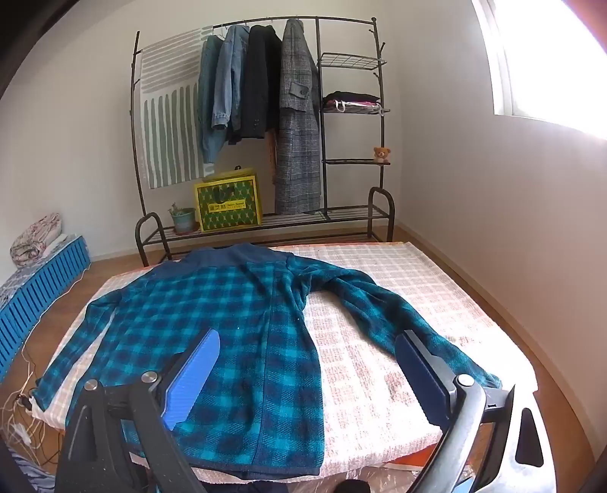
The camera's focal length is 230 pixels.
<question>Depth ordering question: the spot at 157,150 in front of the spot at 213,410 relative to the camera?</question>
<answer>no</answer>
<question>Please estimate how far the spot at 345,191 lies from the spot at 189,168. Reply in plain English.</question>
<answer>The distance of the spot at 345,191 from the spot at 189,168 is about 1040 millimetres.</answer>
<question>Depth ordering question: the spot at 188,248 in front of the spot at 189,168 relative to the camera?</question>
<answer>no</answer>
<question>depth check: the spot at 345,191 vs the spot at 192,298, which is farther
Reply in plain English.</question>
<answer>Of the spot at 345,191 and the spot at 192,298, the one sitting further away is the spot at 345,191.</answer>
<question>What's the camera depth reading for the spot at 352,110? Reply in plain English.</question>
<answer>Measured from the camera, the spot at 352,110 is 1014 millimetres away.</answer>
